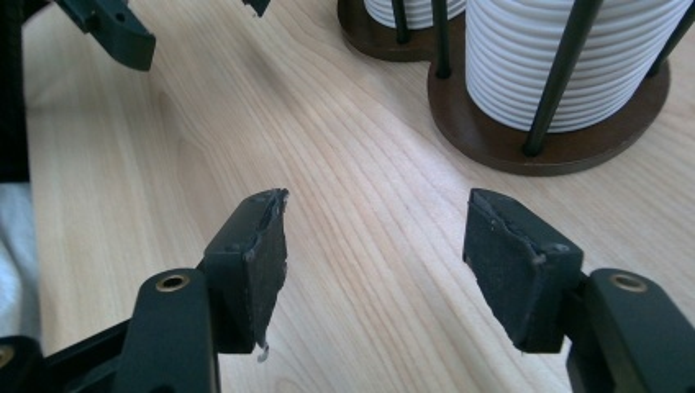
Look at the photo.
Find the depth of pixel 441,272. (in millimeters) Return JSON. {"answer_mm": 162}
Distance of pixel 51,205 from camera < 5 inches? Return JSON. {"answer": false}
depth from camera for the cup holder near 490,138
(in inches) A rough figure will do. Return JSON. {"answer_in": 7}
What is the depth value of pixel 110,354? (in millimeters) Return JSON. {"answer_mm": 64}
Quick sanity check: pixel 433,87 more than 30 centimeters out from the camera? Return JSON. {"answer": false}
